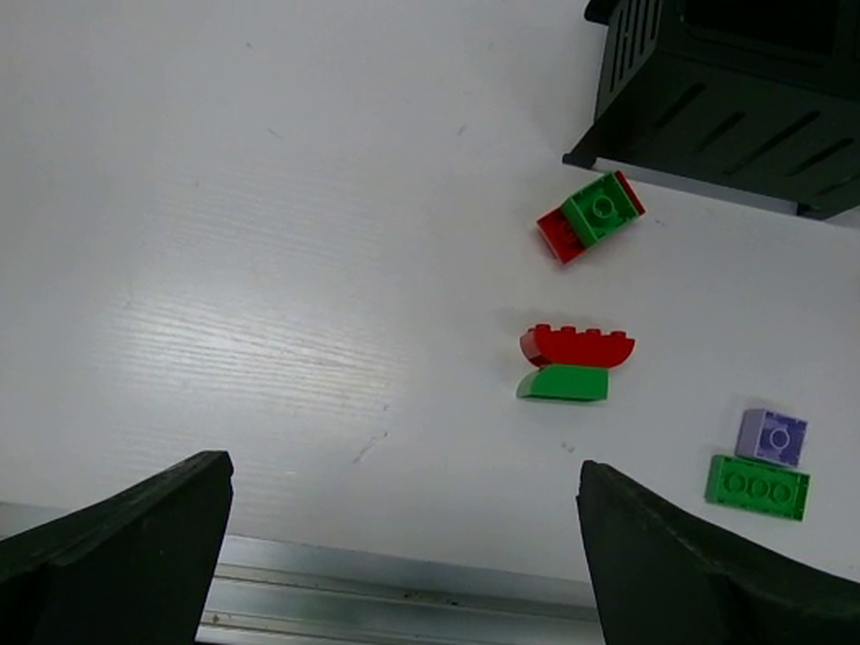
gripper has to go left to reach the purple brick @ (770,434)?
No.

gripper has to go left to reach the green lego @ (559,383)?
No.

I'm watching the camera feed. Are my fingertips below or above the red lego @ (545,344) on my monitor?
In the photo, the fingertips are below the red lego @ (545,344).

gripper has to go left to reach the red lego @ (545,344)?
No.

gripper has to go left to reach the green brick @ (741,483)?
No.

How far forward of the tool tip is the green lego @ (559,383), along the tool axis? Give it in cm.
The green lego @ (559,383): 17 centimeters.

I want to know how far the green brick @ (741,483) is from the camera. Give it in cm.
Depth: 41 centimeters.

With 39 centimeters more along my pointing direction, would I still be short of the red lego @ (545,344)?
No.

